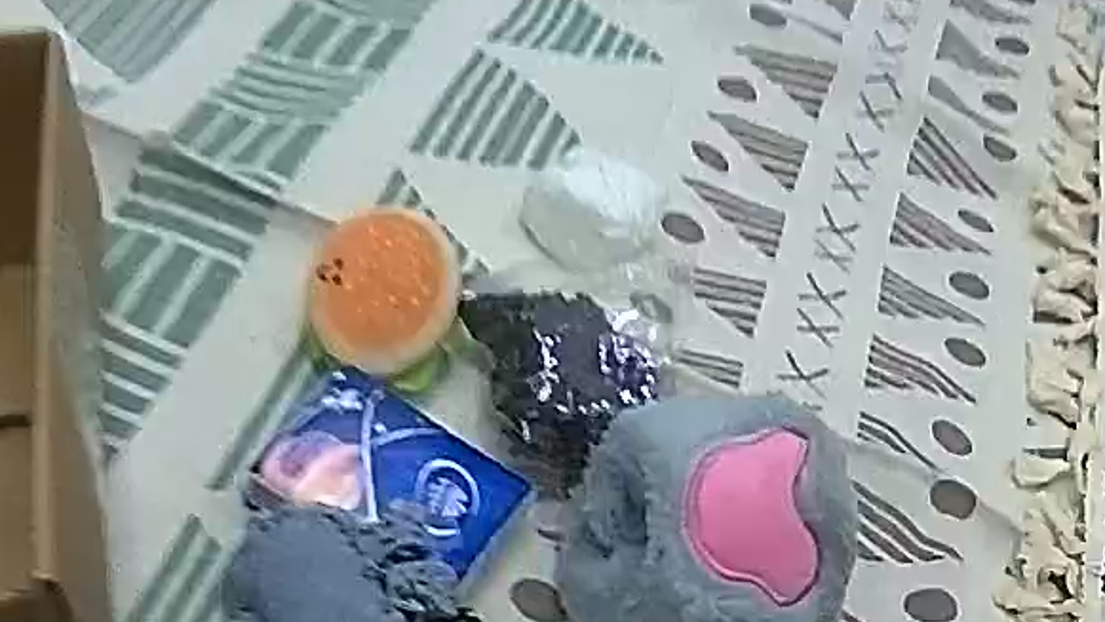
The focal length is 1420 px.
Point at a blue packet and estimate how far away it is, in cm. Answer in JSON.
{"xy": [360, 455], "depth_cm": 42.4}
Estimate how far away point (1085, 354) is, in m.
0.583
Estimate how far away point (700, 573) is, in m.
0.387
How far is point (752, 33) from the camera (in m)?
0.640
